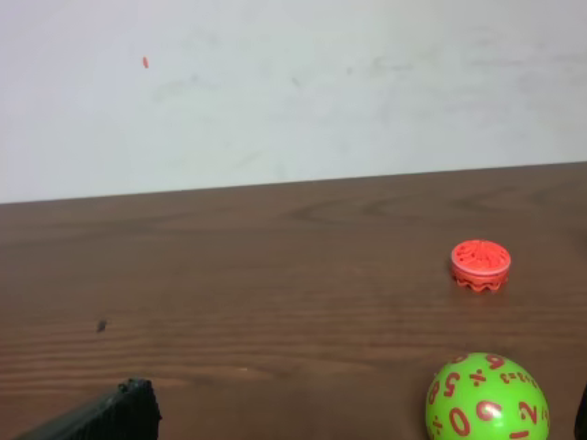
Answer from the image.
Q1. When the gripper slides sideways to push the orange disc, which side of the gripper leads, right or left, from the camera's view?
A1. Right.

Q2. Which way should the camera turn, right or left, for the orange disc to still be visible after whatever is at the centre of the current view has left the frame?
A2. Right.

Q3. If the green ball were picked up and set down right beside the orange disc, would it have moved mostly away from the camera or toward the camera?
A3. Away from the camera.

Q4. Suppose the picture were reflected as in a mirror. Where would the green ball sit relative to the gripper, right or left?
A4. Left.

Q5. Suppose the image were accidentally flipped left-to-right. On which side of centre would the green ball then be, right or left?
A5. Left.

